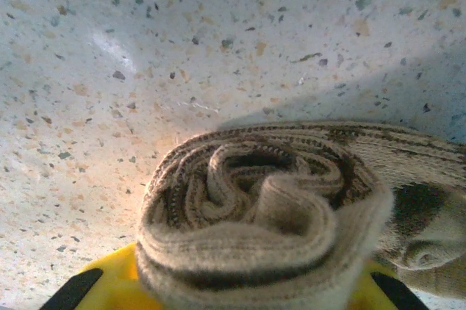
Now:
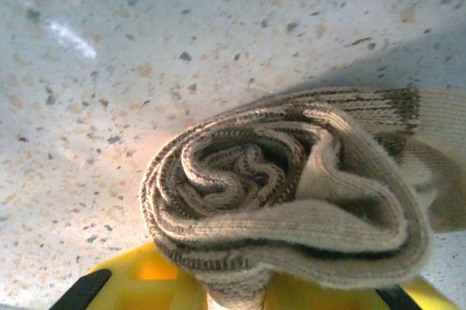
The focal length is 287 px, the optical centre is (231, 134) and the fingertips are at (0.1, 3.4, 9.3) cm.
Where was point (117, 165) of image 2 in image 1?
[72, 180]
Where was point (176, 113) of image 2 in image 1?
[120, 131]
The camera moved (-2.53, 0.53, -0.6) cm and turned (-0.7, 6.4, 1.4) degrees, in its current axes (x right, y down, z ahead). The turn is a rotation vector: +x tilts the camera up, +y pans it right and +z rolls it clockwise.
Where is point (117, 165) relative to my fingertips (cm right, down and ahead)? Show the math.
Match in image 1: (72, 180)
Lens distortion: small
Corrected for the turn = (72, 180) rotated by (0.7, -6.4, -1.4) degrees = (29, 184)
Disparity in x = 29 - 117 = -88 px
Pixels from centre = 29 - 231 = -202 px
Depth = (focal length * move right - pixels from centre * move ahead) / disparity = (287 * (-2.53) - (-202) * (-0.6)) / (-88) = (-726.11 - 121.2) / (-88) = -847.31 / (-88) = 9.6 cm
Right of the camera = (x - centre x) * depth / focal length = (117 - 231) * 9.6 / 287 = -3.8 cm
Down from the camera = (y - centre y) * depth / focal length = (165 - 134) * 9.6 / 287 = 1.0 cm
From the fingertips = (right, down, depth) - fingertips = (-3.8, 1.0, 9.6) - (0.1, 3.4, 9.3) = (-3.9, -2.4, 0.3) cm
Between the fingers? no
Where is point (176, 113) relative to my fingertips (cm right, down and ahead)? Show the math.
Match in image 1: (120, 131)
Lens distortion: small
Corrected for the turn = (120, 131) rotated by (0.7, -6.4, -1.4) degrees = (81, 131)
Disparity in x = 81 - 176 = -95 px
Pixels from centre = 81 - 231 = -150 px
Depth = (focal length * move right - pixels from centre * move ahead) / disparity = (287 * (-2.53) - (-150) * (-0.6)) / (-95) = (-726.11 - 90) / (-95) = -816.11 / (-95) = 8.6 cm
Right of the camera = (x - centre x) * depth / focal length = (176 - 231) * 8.6 / 287 = -1.6 cm
Down from the camera = (y - centre y) * depth / focal length = (113 - 134) * 8.6 / 287 = -0.6 cm
From the fingertips = (right, down, depth) - fingertips = (-1.6, -0.6, 8.6) - (0.1, 3.4, 9.3) = (-1.7, -4.0, -0.7) cm
Between the fingers? no
